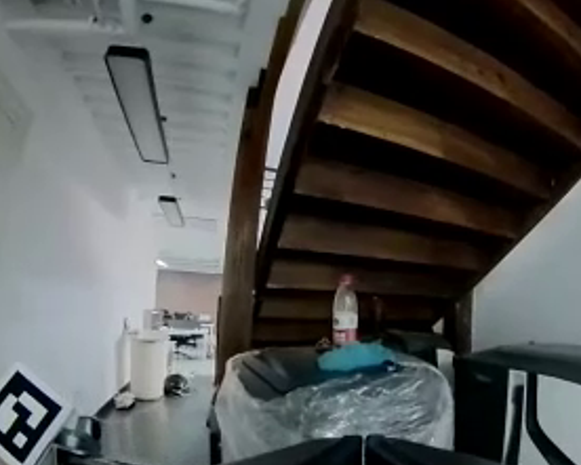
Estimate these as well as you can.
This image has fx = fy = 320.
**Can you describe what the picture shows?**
It shows an indoor space with white walls and ceiling lights, where wooden stairs rise over a plastic-wrapped container and a hallway leads back to a room with furniture.

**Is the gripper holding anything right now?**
No, the gripper doesn't appear to be holding anything.

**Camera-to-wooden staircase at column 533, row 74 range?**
~0.90 m

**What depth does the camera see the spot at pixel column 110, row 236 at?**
~3.36 m

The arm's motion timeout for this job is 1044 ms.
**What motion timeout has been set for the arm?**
The arm's motion timeout is set to 1044 ms.

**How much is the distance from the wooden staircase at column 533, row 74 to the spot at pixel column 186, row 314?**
~5.88 m

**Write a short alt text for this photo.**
A plastic bottle stands on top of a bin lined with clear plastic, beneath dark wooden stairs.

